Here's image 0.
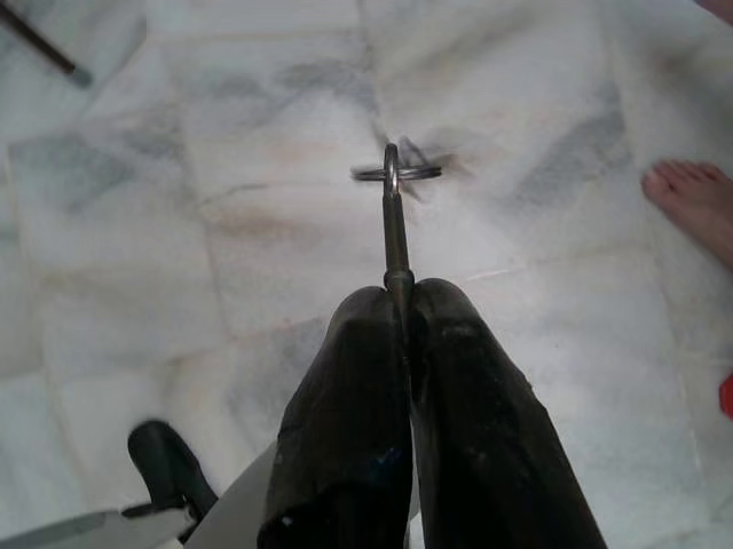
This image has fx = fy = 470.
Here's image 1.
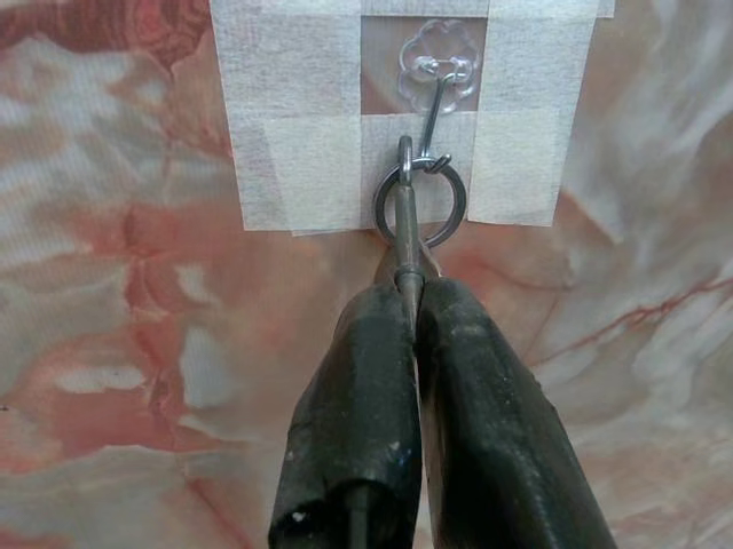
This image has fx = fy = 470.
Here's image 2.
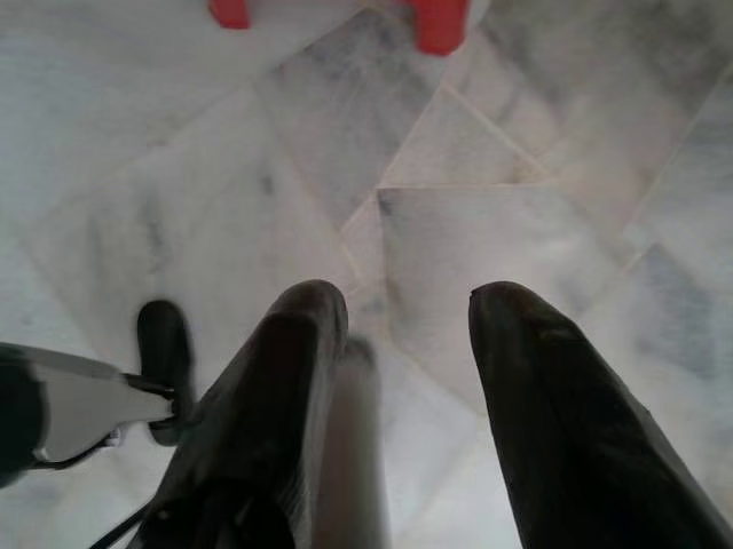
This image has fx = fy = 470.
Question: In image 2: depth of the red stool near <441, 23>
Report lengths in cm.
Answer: Somewhere near 54.1 cm.

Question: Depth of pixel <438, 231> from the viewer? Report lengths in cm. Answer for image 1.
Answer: Somewhere near 14.1 cm.

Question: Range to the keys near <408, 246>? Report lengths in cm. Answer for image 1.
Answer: The camera is 12.2 cm from the keys near <408, 246>.

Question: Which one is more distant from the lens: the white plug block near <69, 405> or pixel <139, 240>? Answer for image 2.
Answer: That's pixel <139, 240>.

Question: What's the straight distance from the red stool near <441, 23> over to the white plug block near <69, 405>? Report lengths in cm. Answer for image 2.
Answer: My estimate is 54.5 cm.

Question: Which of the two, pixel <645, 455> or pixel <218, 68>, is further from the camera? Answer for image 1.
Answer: That would be pixel <645, 455>.

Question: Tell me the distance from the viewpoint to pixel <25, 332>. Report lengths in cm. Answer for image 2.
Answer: Its depth is about 61.7 cm.

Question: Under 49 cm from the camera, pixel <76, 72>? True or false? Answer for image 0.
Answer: false

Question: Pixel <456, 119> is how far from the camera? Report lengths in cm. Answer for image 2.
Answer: I'd estimate 61.6 cm.

